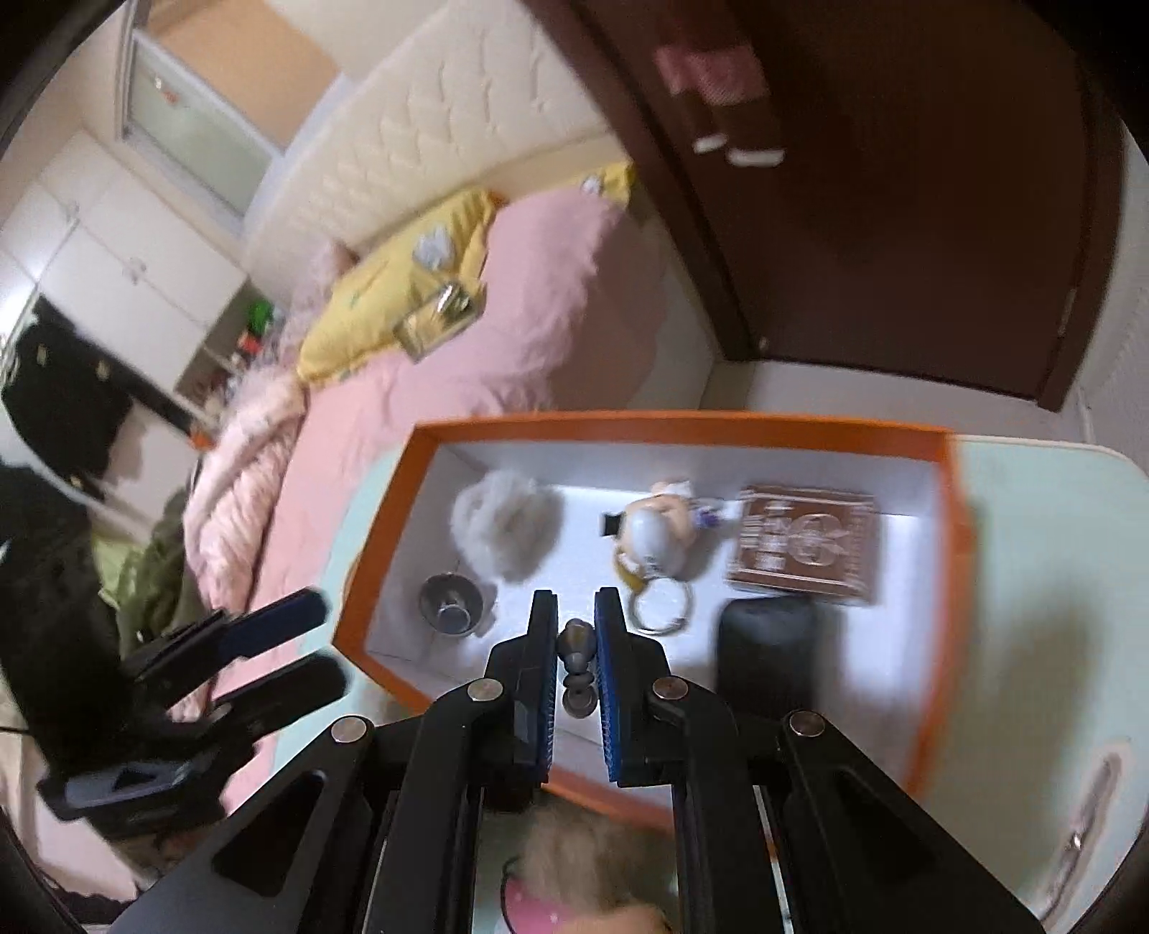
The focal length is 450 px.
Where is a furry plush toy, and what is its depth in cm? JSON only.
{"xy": [504, 520], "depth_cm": 22.4}
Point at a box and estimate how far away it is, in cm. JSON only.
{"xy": [891, 653], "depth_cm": 13.0}
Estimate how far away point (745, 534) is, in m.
0.163
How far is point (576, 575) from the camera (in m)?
0.218
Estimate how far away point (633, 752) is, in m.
0.065
